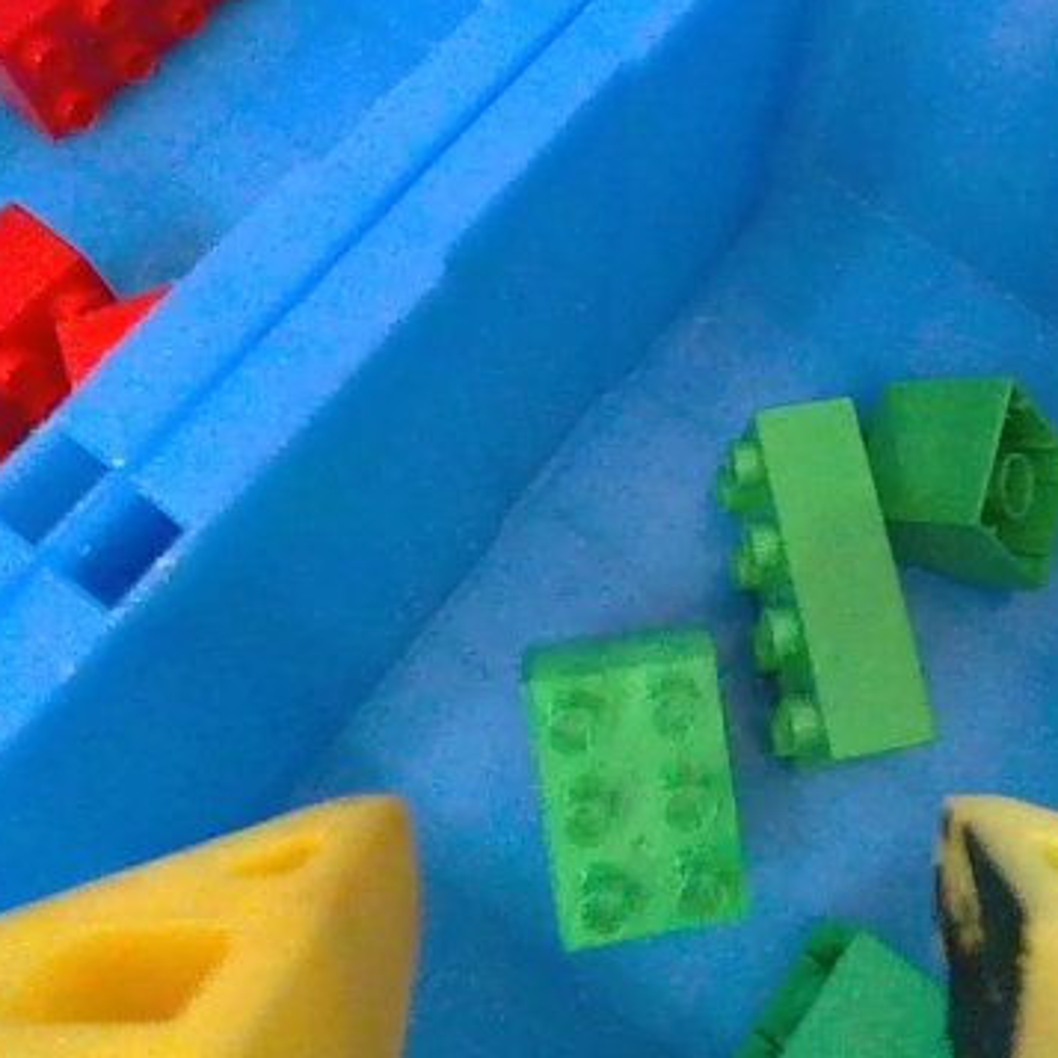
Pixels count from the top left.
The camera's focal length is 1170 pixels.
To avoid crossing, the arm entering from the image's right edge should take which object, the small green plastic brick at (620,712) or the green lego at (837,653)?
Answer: The green lego.
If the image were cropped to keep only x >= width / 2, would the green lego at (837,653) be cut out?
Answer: No.
